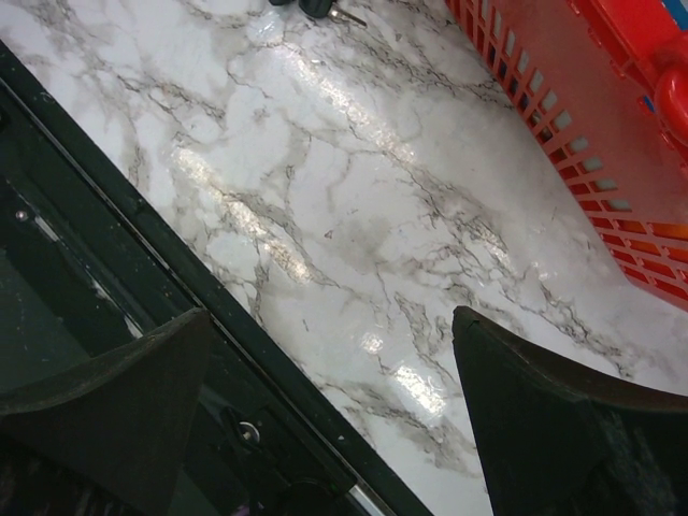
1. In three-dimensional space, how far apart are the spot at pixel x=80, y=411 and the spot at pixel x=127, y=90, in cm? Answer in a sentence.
Measured in 3D, the distance from the spot at pixel x=80, y=411 to the spot at pixel x=127, y=90 is 43.2 cm.
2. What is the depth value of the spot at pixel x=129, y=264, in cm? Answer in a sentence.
The camera is separated from the spot at pixel x=129, y=264 by 42.6 cm.
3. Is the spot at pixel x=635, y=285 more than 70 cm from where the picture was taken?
no
